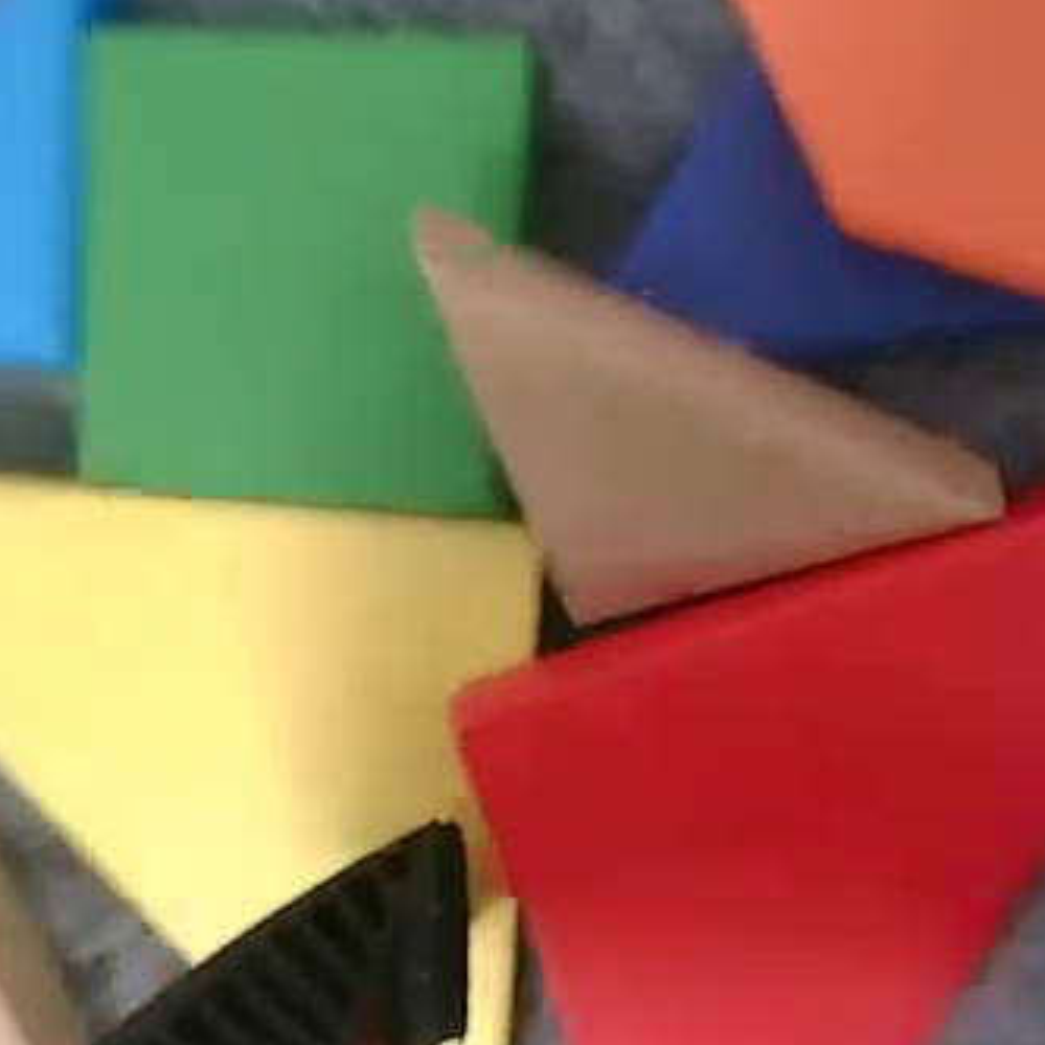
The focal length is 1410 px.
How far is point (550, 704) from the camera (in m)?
0.106
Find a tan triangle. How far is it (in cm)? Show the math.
Location: (679, 466)
Edge pixels: (595, 620), (720, 343)
Apparent span = √((720 − 595)² + (620 − 343)²) = 304 px
Real span ≈ 2.5 cm
Depth = focal length × real span / apparent span = 1410 × 2.5 / 304 = 11.6 cm
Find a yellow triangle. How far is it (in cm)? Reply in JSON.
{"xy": [211, 679], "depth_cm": 12.1}
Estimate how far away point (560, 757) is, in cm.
10.8
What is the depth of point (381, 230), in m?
0.111
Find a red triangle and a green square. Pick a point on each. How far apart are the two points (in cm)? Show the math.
Red triangle: pixel (776, 804), depth ≈ 10.9 cm
Green square: pixel (268, 362), depth ≈ 11.4 cm
Gap across the image ≈ 5.3 cm
Depth gap = 11.4 − 10.9 = 0.5 cm
Distance = √(gap across the image² + depth gap²) = √(5.3² + 0.5²) = 5.3 cm
